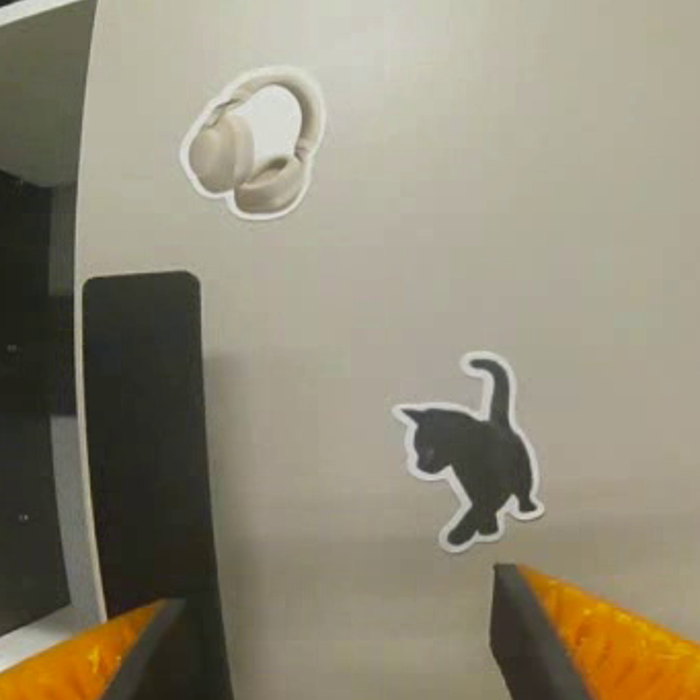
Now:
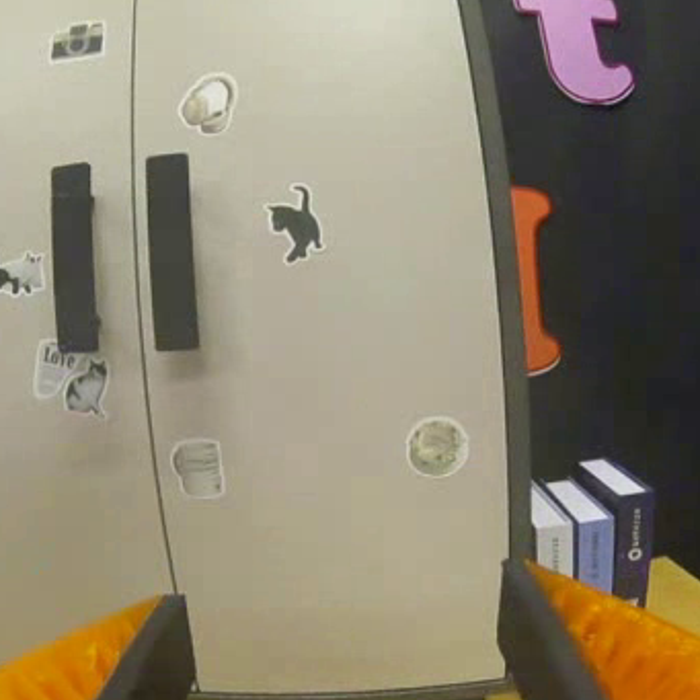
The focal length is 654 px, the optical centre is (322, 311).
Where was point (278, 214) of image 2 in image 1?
[443, 421]
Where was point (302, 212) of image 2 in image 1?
[502, 417]
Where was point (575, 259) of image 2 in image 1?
out of view
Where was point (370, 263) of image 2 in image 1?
[645, 530]
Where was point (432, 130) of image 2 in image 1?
out of view
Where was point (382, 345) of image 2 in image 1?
hidden
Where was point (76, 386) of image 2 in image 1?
out of view
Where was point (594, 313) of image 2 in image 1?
out of view
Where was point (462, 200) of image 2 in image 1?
out of view
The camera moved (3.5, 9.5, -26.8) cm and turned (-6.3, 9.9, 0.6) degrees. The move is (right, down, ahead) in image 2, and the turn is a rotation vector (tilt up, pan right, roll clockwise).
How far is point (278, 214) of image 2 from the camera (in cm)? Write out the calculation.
In image 1: (443, 421)
Lens distortion: too large to triangulate
Depth ≈ 46.7 cm
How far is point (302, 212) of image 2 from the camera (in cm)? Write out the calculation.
In image 1: (502, 417)
Lens distortion: too large to triangulate
Depth ≈ 46.7 cm
